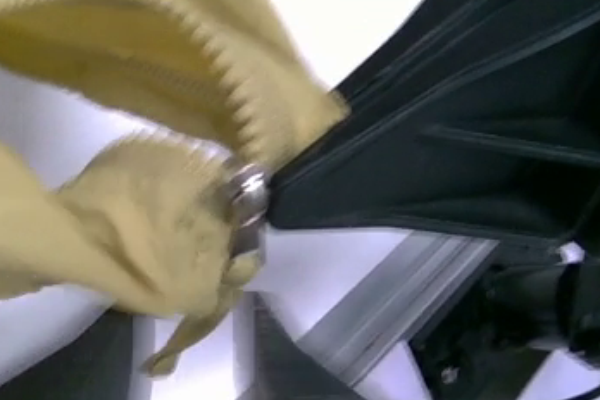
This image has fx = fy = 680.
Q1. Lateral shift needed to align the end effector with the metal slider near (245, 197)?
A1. 1.1 cm to the right or so.

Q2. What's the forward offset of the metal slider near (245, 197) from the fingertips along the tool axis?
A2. I'd say 1.4 cm.

